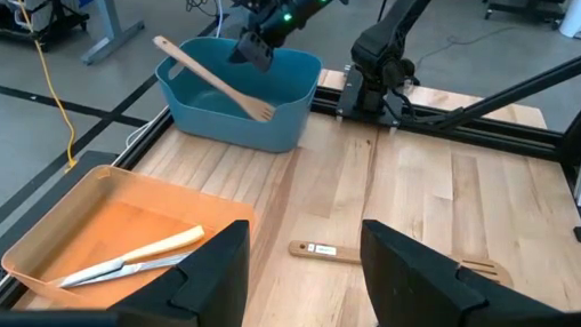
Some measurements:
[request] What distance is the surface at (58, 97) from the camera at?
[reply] Roughly 221 centimetres
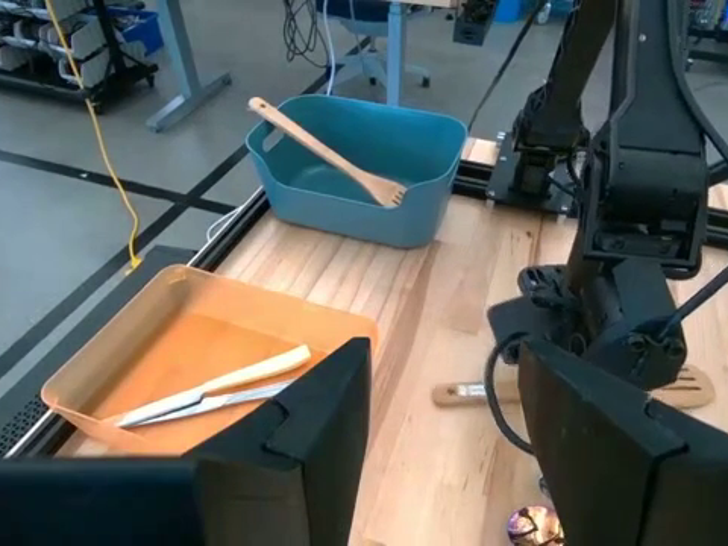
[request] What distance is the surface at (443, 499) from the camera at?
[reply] Roughly 42 centimetres
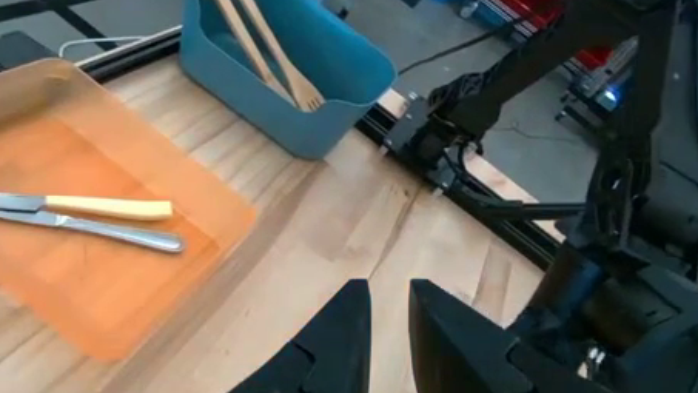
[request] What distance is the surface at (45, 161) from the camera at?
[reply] Roughly 48 centimetres
